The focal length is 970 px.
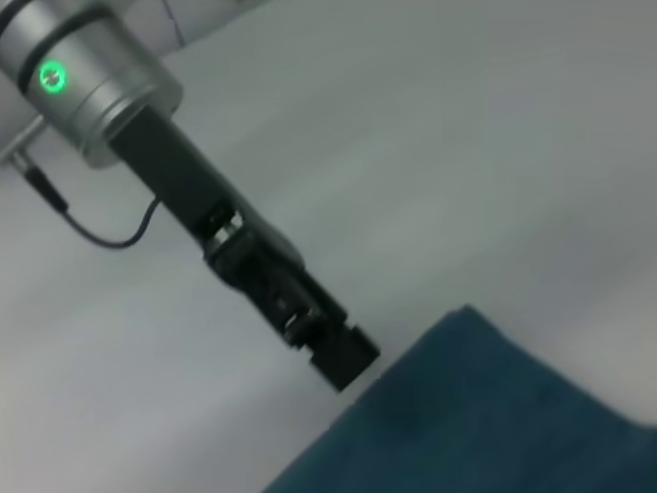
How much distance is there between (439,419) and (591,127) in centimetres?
24.2

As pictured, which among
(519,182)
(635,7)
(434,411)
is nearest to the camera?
(434,411)

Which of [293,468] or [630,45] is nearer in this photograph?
[293,468]

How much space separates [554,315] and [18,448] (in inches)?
11.25

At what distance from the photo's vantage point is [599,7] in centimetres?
72.1

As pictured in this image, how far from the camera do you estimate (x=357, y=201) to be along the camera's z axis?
60.5 cm

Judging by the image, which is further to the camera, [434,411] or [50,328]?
[50,328]

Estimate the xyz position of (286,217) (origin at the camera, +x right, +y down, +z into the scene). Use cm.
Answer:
(-2.7, -1.8, 61.9)

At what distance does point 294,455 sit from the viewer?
17.71 inches

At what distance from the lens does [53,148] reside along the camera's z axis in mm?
831

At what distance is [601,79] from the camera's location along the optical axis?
0.634 meters

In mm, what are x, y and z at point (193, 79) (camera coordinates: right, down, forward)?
(-120, -149, 855)

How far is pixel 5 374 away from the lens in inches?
22.72

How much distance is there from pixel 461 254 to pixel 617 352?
115mm

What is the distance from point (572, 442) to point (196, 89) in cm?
52.8

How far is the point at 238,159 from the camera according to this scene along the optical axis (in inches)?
27.84

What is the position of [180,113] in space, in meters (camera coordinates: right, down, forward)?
(-0.124, -0.112, 0.807)

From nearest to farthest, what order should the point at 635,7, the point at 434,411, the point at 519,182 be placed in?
1. the point at 434,411
2. the point at 519,182
3. the point at 635,7

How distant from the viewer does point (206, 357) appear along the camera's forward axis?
53.0 cm

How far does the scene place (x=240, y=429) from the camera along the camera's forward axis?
47.5 centimetres

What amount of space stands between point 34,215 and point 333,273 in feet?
0.966

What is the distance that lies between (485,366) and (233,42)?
1.746 ft

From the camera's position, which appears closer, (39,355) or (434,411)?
(434,411)
